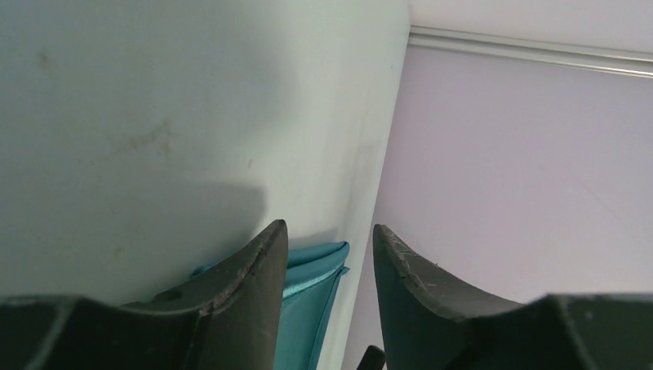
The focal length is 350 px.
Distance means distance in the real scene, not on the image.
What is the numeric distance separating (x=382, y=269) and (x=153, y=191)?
0.248 feet

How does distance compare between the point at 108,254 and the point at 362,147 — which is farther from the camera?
the point at 362,147

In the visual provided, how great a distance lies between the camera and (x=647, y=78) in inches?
21.45

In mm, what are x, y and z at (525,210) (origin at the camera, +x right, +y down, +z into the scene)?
(359, 46, 625)

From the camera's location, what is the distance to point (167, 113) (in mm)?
81

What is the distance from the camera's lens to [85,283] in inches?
2.68

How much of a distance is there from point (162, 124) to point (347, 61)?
172 mm

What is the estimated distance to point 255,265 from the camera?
100mm

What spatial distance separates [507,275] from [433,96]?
1.188ft

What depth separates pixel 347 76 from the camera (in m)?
0.239

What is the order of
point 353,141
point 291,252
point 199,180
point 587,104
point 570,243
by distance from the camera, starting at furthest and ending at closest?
point 570,243 → point 587,104 → point 353,141 → point 291,252 → point 199,180

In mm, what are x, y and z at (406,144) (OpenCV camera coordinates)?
(152, -77, 660)

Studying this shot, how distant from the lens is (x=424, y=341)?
0.069 meters

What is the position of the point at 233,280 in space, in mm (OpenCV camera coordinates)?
(-23, 24, 86)

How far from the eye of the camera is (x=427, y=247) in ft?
2.242

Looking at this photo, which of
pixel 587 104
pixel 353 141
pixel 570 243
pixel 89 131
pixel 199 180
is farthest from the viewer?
pixel 570 243

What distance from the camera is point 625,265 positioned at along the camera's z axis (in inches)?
23.43

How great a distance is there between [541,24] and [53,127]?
59.9 centimetres

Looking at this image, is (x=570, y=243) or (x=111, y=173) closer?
(x=111, y=173)

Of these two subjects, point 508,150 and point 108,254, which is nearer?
point 108,254

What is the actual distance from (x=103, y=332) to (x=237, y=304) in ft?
0.137

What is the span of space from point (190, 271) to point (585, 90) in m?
0.685

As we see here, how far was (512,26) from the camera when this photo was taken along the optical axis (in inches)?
20.45
